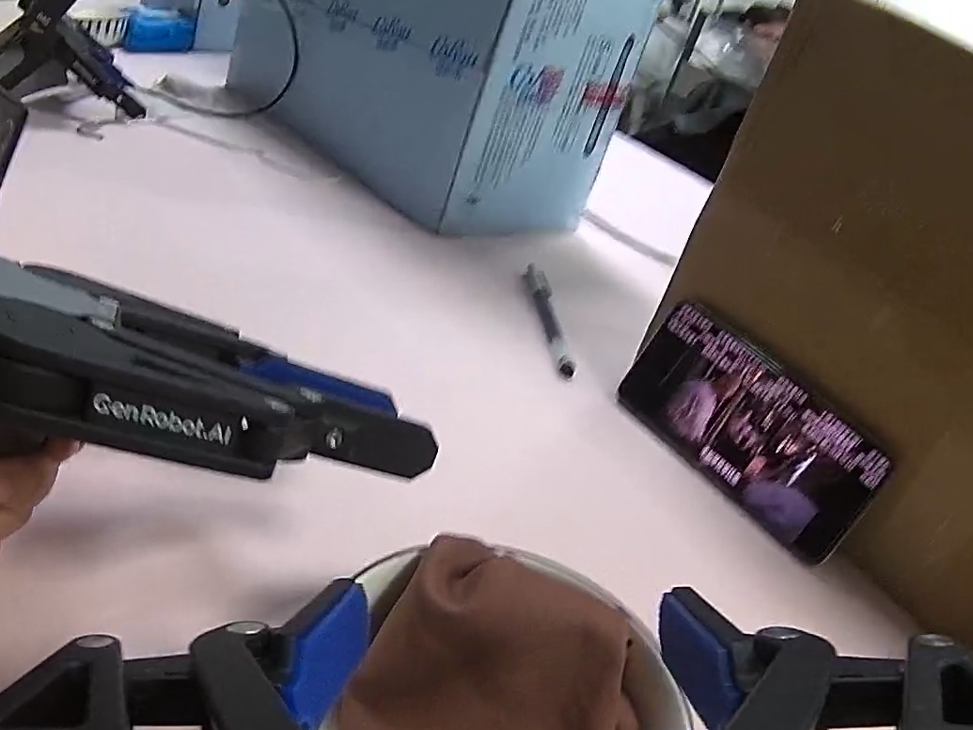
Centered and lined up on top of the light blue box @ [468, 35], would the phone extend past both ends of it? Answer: No
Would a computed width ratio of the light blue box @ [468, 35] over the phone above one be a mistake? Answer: No
